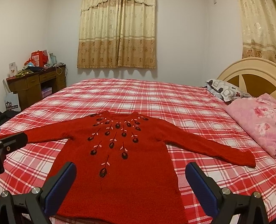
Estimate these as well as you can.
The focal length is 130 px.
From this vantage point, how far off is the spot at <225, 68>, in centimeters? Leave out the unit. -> 144.1
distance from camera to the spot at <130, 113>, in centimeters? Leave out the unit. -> 63.8
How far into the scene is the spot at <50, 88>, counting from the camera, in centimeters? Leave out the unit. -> 198.2
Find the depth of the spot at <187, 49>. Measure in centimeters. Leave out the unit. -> 208.7
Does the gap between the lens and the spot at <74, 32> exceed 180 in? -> No.
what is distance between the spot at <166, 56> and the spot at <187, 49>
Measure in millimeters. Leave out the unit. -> 430
